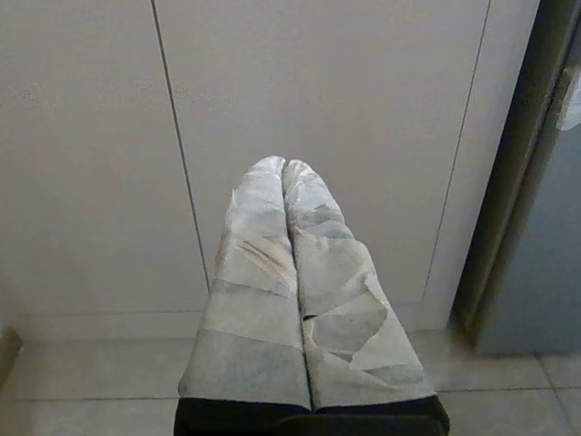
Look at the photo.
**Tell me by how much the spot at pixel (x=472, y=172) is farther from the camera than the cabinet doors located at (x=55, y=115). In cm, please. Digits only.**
13.6

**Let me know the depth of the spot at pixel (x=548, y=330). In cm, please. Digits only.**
114.4

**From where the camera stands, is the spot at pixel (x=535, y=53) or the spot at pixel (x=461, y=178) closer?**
spot at pixel (x=535, y=53)

